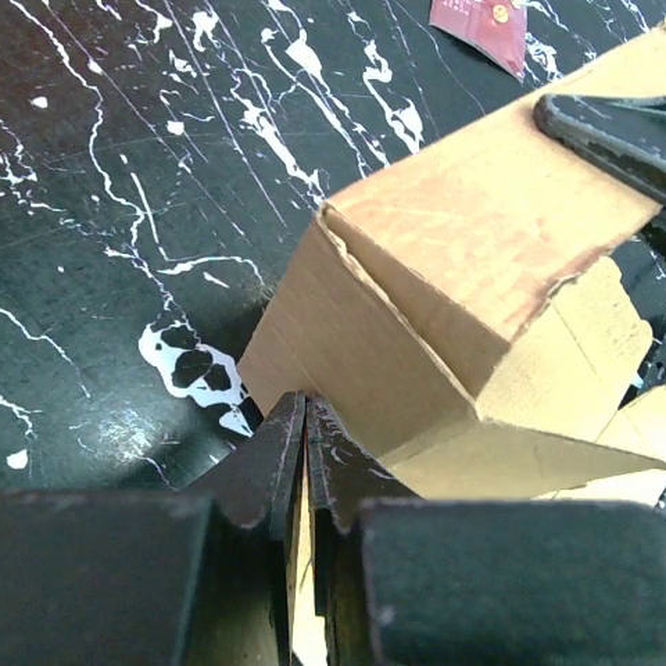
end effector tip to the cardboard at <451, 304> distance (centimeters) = 6
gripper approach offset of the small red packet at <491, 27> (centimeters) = 26
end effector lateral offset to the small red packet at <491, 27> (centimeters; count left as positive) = -11
